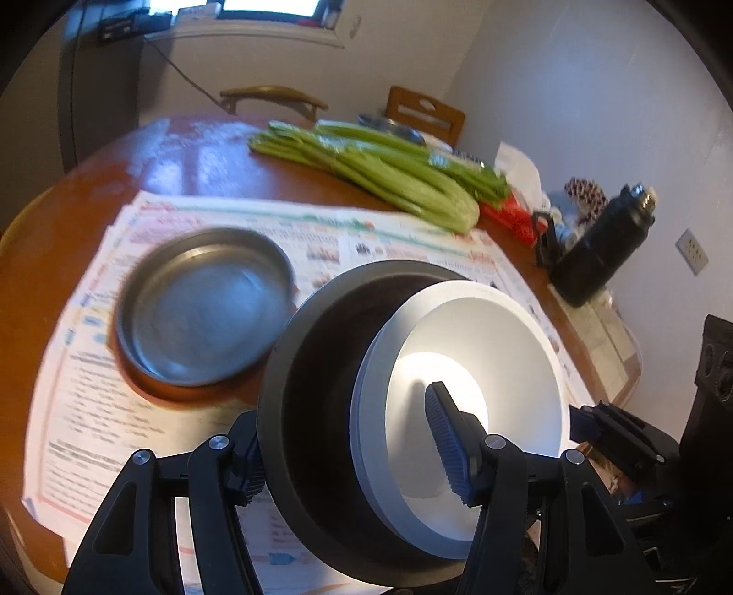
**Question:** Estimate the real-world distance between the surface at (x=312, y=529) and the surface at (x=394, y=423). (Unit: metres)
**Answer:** approx 0.064 metres

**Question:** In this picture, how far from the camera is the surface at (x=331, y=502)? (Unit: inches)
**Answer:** Around 3.6 inches.

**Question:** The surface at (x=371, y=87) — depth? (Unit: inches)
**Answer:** 42.0 inches from the camera.

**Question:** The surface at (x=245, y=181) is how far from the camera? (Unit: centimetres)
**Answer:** Its depth is about 34.4 centimetres.

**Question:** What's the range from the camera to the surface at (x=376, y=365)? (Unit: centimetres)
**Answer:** I'd say 9.3 centimetres.

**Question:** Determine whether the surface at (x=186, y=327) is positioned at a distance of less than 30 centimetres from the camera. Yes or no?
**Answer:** yes

